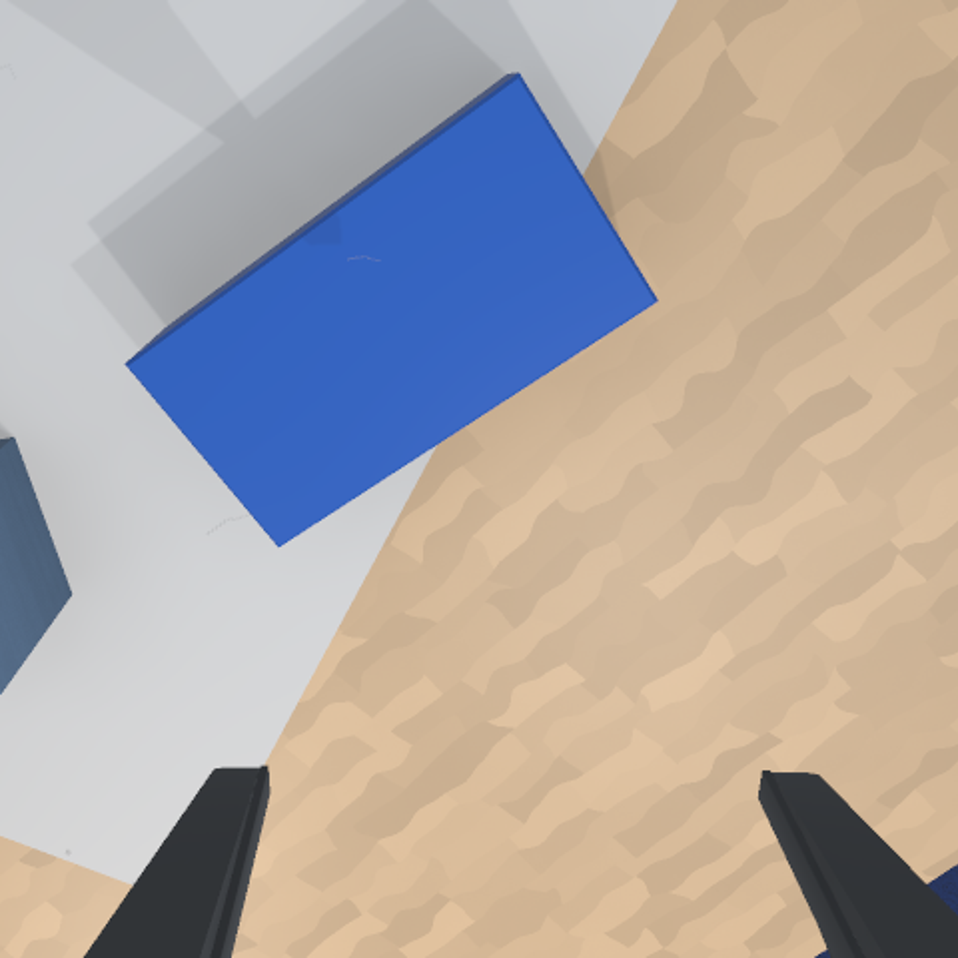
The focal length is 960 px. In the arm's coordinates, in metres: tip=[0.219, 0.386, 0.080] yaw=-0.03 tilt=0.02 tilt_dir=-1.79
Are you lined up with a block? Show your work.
Block: at (396, 314)
Spot straight below the gripper: (473, 409)
Error right in the picture ≈ -0.017 m
Error up in the picture ≈ 0.033 m
Picture right, in the arm's axes = (cos(yaw), sin(yaw)) = (cos(-0.03), sin(-0.03)) = (1.000, -0.030)
Picture up, in the arm's axes = (-sin(yaw), cos(yaw)) = (0.030, 1.000)
Move = error right * picture right + error up * picture up = -0.017 * (1.000, -0.030) + 0.033 * (0.030, 1.000) = (-0.016, 0.034) m
Target = tip + move = (0.219, 0.386) + (-0.016, 0.034) = (0.203, 0.420) m
Distance to move = sqrt((-0.016)^2 + 0.034^2) = 0.038 m
Lined up (within 0.02 m)? 0.038 >= 0.02, so no
